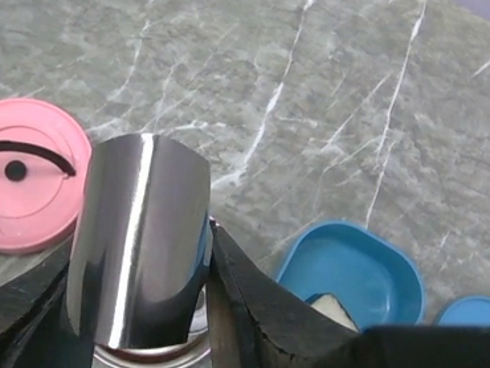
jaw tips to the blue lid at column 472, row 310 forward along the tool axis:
9 cm
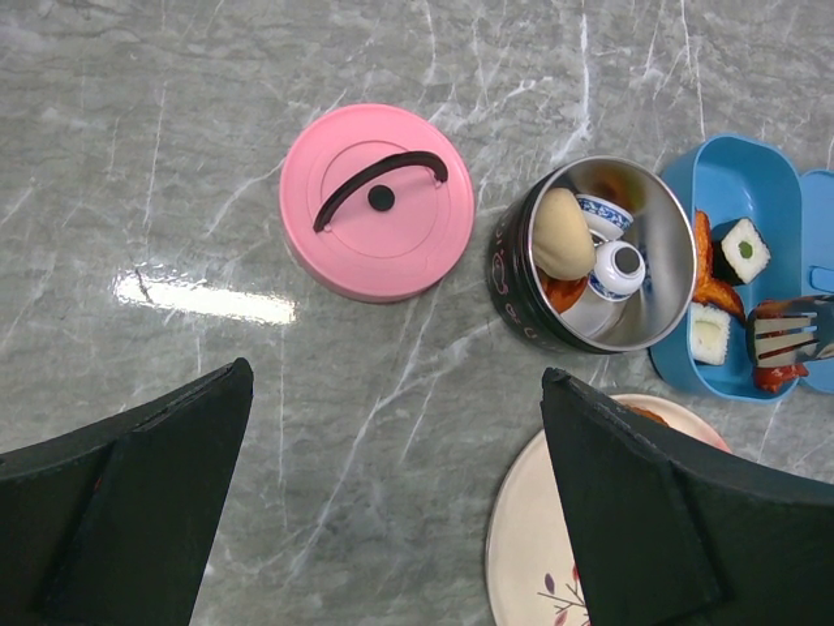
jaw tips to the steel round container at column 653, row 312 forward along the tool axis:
13 cm
